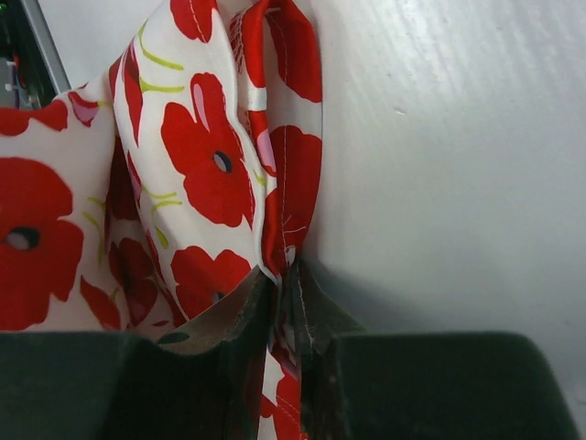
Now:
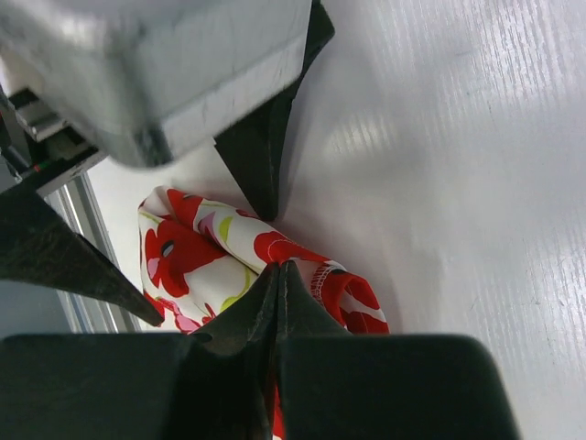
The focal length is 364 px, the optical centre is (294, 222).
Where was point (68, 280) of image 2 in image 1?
moved
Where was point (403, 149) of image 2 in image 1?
out of view
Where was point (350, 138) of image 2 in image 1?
out of view
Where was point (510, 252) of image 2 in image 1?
out of view
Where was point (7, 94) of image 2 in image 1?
out of view
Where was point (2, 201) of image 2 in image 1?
moved
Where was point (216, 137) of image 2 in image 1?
out of view
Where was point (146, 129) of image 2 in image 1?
moved
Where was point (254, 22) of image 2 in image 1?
out of view
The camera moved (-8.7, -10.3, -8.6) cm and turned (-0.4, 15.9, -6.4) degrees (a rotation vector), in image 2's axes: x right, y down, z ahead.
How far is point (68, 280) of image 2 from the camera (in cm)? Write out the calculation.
Same point in image 1: it moved, so can't triangulate
Depth ~ 11.8 cm
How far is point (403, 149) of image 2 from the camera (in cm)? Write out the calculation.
Same point in image 1: out of view, so can't triangulate
Depth ~ 17.4 cm
